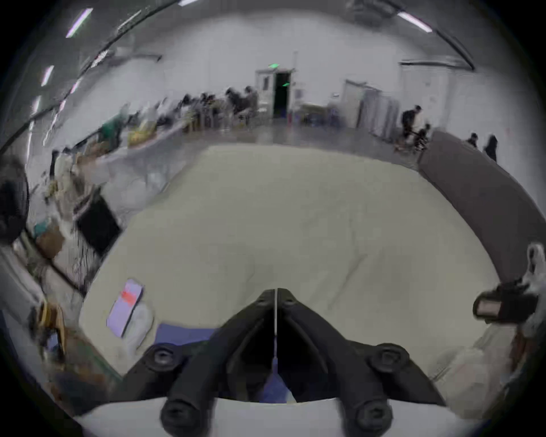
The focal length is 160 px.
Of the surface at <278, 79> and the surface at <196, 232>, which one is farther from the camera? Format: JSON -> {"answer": "surface at <278, 79>"}
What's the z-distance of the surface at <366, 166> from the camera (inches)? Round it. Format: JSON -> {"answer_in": 43}
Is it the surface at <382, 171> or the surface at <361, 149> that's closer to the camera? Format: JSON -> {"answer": "surface at <382, 171>"}
